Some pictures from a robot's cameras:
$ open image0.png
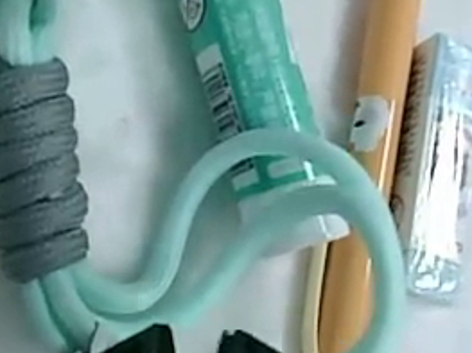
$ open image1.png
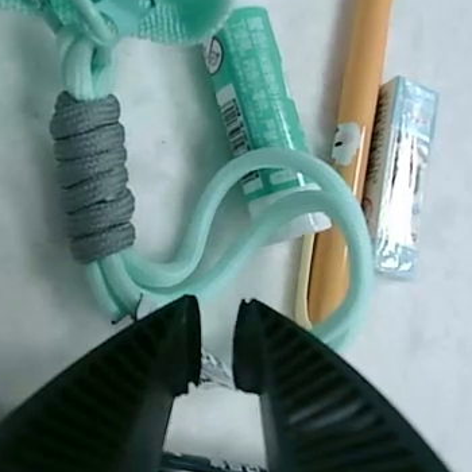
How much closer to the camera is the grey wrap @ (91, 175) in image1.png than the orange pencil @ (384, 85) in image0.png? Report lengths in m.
0.048 meters
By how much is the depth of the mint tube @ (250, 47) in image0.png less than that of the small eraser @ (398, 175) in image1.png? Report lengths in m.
0.024 meters
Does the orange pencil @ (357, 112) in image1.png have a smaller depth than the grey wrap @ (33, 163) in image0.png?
no
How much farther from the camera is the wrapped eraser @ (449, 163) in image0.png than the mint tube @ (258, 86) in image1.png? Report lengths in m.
0.025 meters
